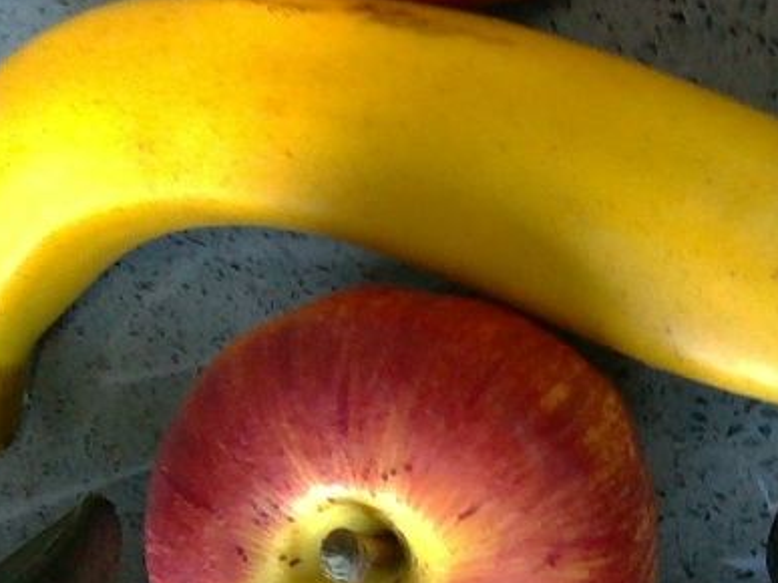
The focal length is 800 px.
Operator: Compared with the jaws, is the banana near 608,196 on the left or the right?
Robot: right
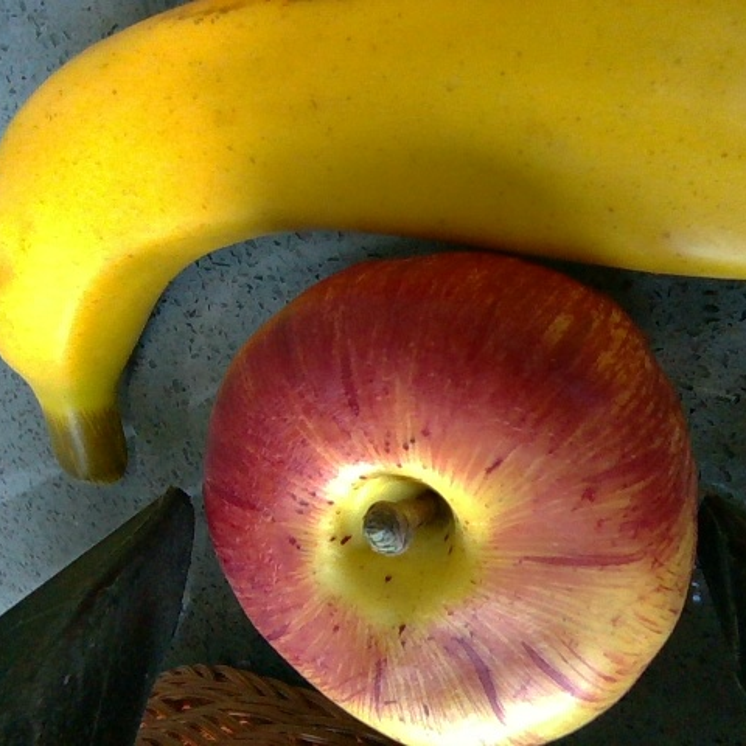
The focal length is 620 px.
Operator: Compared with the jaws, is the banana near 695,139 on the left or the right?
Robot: right
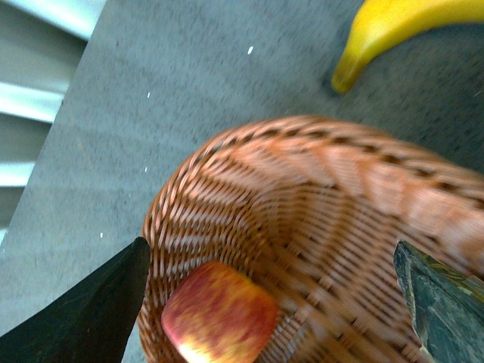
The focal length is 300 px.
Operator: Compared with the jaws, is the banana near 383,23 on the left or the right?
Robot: right
